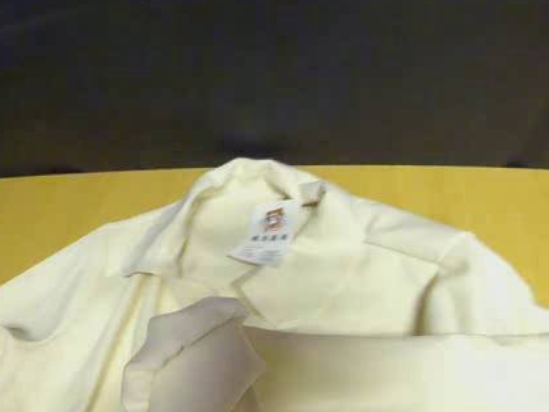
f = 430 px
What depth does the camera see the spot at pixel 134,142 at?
17.1 in

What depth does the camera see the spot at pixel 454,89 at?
13.2 in

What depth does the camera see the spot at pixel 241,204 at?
16.8 in

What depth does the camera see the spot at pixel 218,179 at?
17.0 in

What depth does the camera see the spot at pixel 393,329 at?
12.1 in

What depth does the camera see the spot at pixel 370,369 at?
9.8 in

